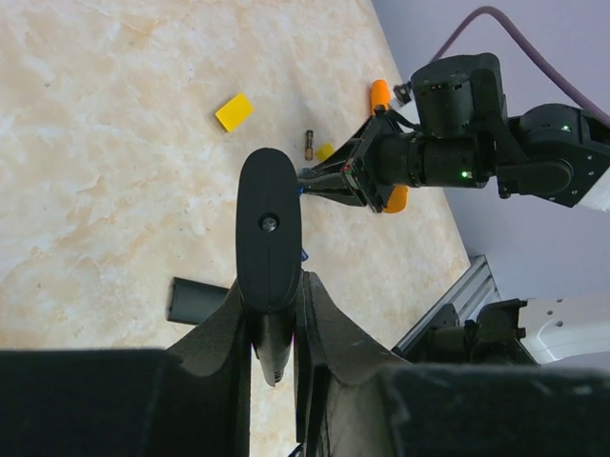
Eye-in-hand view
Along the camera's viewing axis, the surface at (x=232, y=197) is 44 centimetres out.
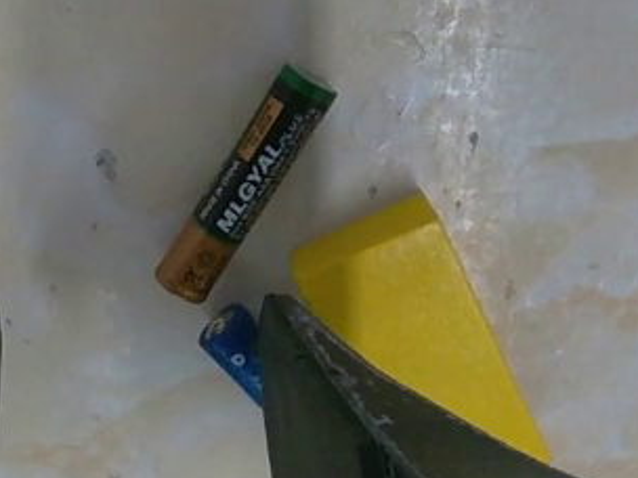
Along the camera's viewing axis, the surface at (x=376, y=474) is 8 centimetres out.
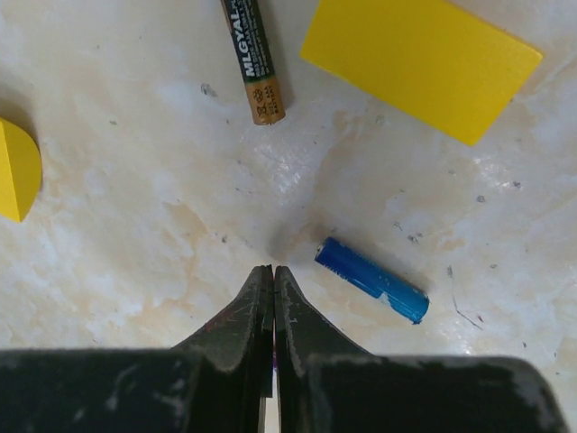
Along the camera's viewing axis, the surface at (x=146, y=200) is 16 centimetres out.
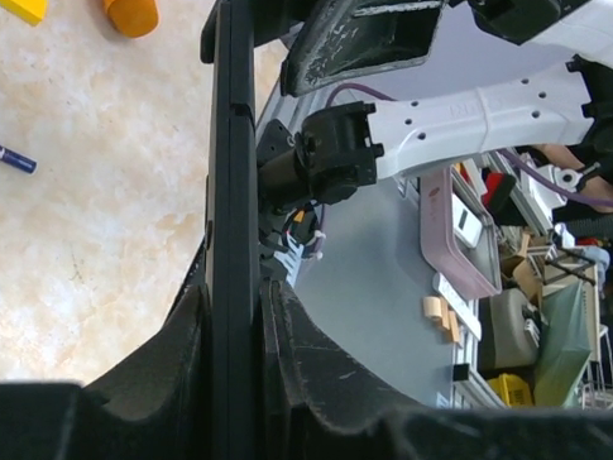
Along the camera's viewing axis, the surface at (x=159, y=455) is 6 centimetres out.
